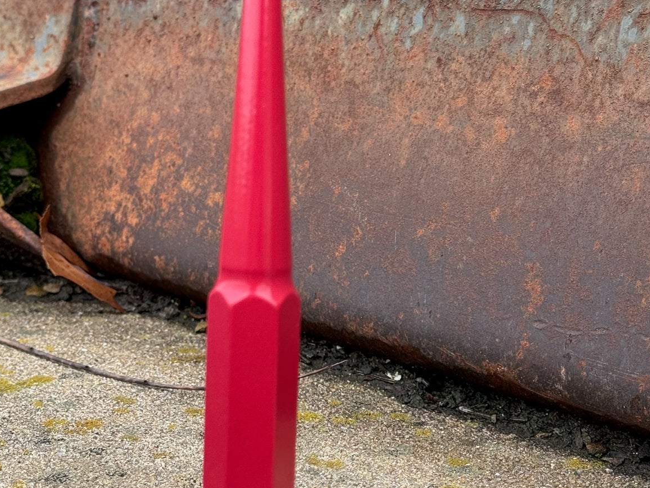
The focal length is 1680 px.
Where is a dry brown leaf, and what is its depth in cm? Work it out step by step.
Pixel: (71, 264)
Opposite edges: (38, 219), (118, 311)
Span in the image = √((118 − 38)² + (311 − 219)²) = 122 px
Real span ≈ 2.9 cm
Depth = focal length × real span ÷ span in the image = 1680 × 2.9 ÷ 122 = 39.9 cm
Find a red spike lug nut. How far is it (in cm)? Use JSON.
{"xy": [253, 312], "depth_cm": 26.5}
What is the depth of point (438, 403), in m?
0.342
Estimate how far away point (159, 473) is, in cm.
30.6
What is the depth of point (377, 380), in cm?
35.0
